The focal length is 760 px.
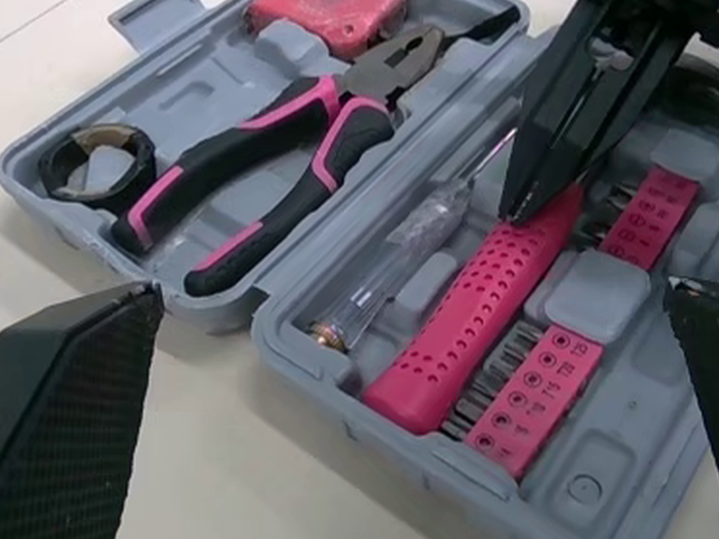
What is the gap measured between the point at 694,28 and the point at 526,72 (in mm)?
82

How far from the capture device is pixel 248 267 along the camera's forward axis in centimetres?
24.2

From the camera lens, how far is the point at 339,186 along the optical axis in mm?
263

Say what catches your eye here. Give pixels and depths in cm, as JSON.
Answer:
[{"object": "open tool case", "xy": [592, 503], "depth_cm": 18.8}]

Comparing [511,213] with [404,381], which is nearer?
[404,381]

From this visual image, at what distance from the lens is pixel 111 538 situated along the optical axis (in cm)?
8.5

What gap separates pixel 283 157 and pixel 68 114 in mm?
85

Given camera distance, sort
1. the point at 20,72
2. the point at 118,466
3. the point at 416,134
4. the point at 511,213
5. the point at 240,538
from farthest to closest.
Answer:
the point at 20,72 → the point at 416,134 → the point at 511,213 → the point at 240,538 → the point at 118,466

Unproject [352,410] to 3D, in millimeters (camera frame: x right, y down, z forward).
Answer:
(-2, 36, 198)

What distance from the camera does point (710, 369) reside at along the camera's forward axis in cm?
9.2

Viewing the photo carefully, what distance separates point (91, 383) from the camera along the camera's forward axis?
3.05 inches

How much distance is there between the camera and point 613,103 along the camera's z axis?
22.1 cm

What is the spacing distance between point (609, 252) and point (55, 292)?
18.0cm

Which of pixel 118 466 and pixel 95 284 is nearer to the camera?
pixel 118 466

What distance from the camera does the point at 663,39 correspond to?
21.9cm

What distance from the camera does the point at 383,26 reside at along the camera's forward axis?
0.330m

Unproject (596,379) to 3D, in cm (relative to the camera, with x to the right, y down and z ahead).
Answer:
(6.4, 3.0, 20.9)

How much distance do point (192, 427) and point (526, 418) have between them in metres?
0.093
